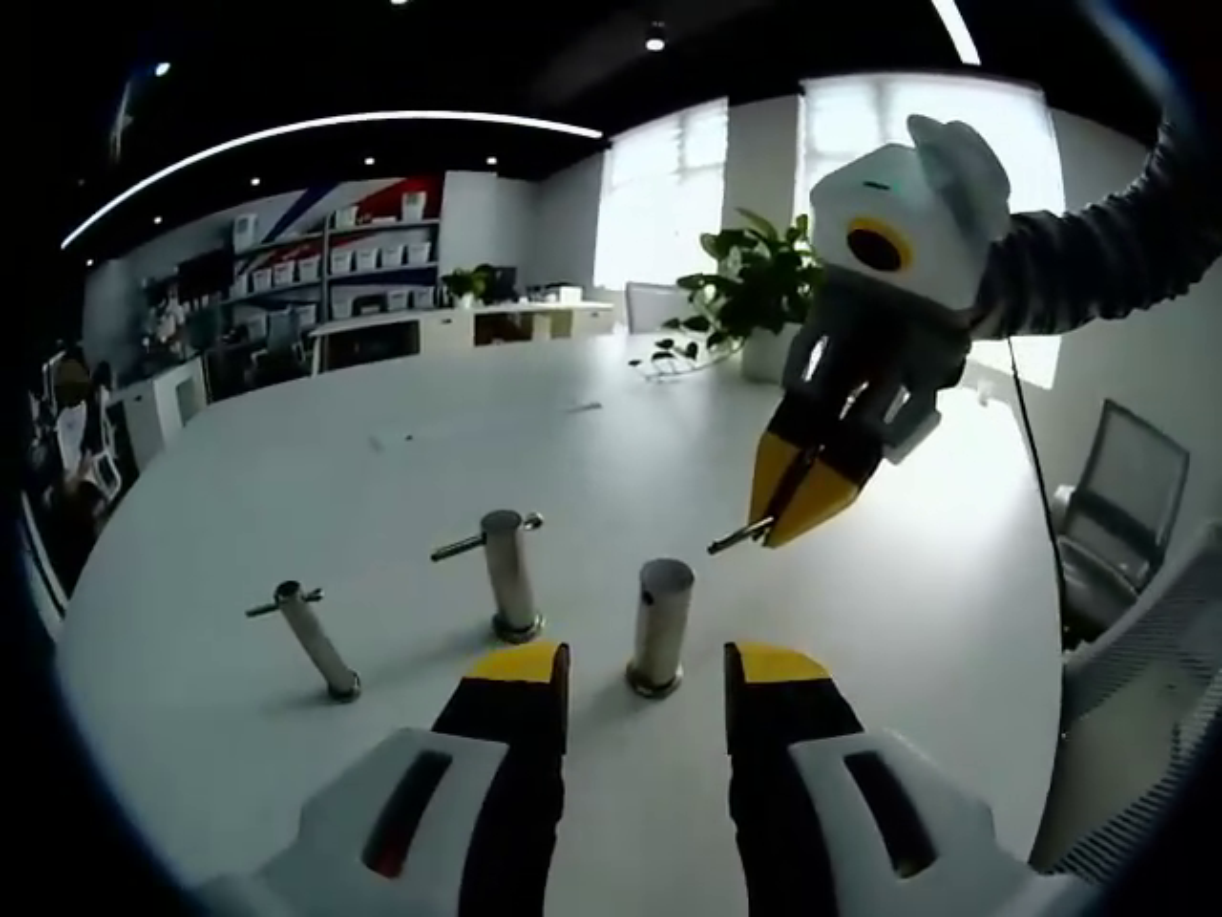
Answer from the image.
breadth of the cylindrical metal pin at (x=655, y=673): 2 centimeters
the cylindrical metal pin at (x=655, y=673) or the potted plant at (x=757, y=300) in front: The cylindrical metal pin
